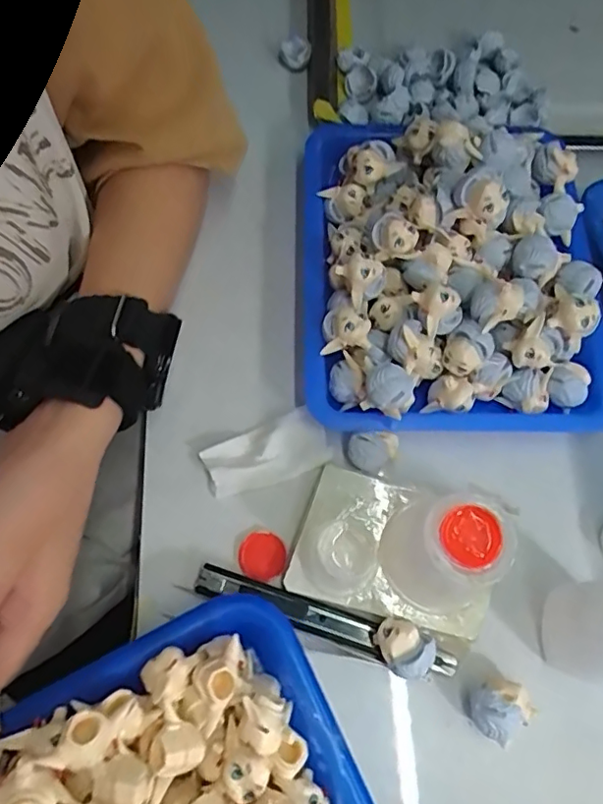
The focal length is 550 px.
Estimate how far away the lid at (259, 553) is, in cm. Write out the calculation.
Edge pixels: (262, 530), (262, 582)
Physical size across the view ~ 2.7 cm
Size in the image = 582 - 530 = 52 px
Depth = focal length * physical size / size in the image = 550 * 2.7 / 52 = 28.6 cm
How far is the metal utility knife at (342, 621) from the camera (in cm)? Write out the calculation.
Edge pixels: (195, 580), (456, 666)
Physical size across the view ~ 13.8 cm
Size in the image = sqrt((456 - 195)**2 + (666 - 580)**2) = 275 px
Depth = focal length * physical size / size in the image = 550 * 13.8 / 275 = 27.6 cm
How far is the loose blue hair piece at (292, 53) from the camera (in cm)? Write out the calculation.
Edge pixels: (294, 35), (294, 72)
Physical size across the view ~ 2.9 cm
Size in the image = 72 - 35 = 37 px
Depth = focal length * physical size / size in the image = 550 * 2.9 / 37 = 43.1 cm
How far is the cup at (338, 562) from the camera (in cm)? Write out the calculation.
Edge pixels: (338, 518), (338, 595)
Physical size across the view ~ 3.8 cm
Size in the image = 595 - 518 = 77 px
Depth = focal length * physical size / size in the image = 550 * 3.8 / 77 = 27.1 cm
